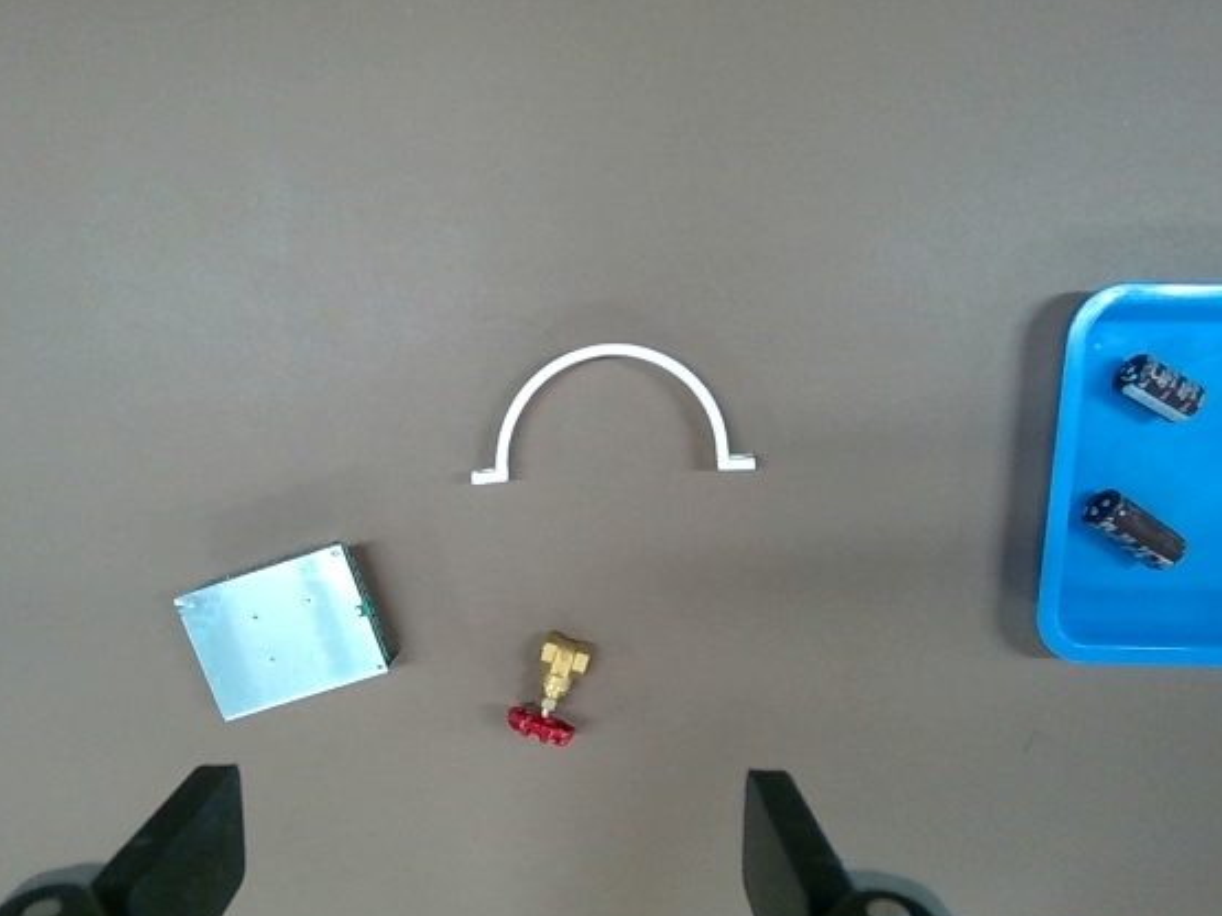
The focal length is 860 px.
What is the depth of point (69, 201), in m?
0.599
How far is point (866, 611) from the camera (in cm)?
63.3
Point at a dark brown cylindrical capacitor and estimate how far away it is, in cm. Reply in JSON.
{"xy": [1108, 511], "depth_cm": 59.1}
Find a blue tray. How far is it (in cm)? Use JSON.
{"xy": [1115, 611], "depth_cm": 62.3}
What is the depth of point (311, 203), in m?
0.595
